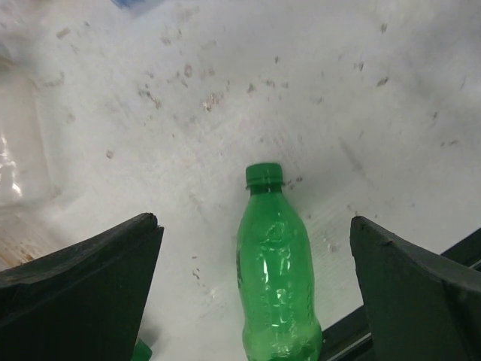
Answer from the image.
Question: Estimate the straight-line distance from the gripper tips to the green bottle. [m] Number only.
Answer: 0.099

